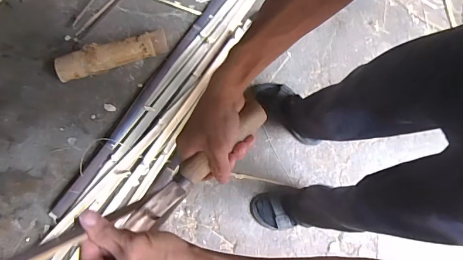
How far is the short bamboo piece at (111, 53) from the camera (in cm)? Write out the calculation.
Edge pixels: (54, 70), (165, 37)
Physical size ≈ 36.0 cm
Size in pixels = √((165 − 54)² + (70 − 37)²) = 116 px
Focal length ≈ 350 px
Depth = focal length × physical size ÷ size in pixels = 350 × 36.0 ÷ 116 = 108.6 cm
